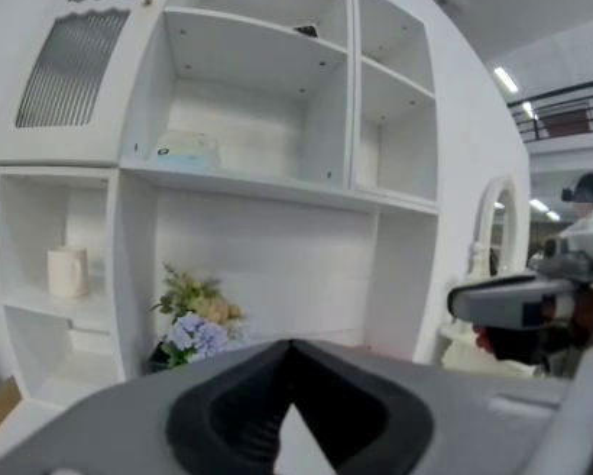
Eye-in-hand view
Distance of the spot at pixel (288, 126) from camera < 40 cm?
Answer:
No.
Please compare the spot at pixel (464, 274) and the spot at pixel (207, 152) and say which is nearer to the camera. Reply in plain English.
Answer:
Of the two, the spot at pixel (464, 274) and the spot at pixel (207, 152), the one nearest the camera is the spot at pixel (207, 152).
Please report the distance between the lens and the spot at pixel (262, 158). A rough figure will do. Reply in plain English.
Answer:
Relative to the camera, the spot at pixel (262, 158) sits at a depth of 61 cm.
So how far away from us is the spot at pixel (355, 184) in this picture? A rough figure will do. Reply in plain English.
Answer:
The distance between the lens and the spot at pixel (355, 184) is 44 cm.
is the spot at pixel (441, 233) closer than 80 cm to the camera
Answer:
Yes.
How far off is the spot at pixel (210, 109) from whoever took this picture? A rough figure will do. Reply in plain English.
Answer:
The scene depth at the spot at pixel (210, 109) is 54 cm.
